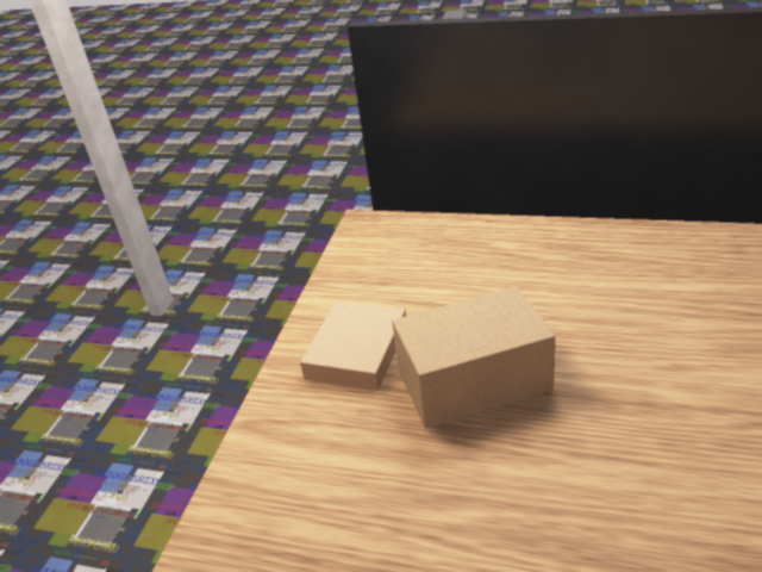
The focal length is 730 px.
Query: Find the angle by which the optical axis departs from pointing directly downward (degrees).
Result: 54 degrees
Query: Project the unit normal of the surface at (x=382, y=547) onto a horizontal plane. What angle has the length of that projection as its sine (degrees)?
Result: 0 degrees
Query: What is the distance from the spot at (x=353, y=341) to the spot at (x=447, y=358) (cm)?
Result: 15 cm
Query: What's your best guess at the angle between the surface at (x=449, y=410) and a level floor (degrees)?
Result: 90 degrees
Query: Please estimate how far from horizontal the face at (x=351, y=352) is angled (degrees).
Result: 0 degrees
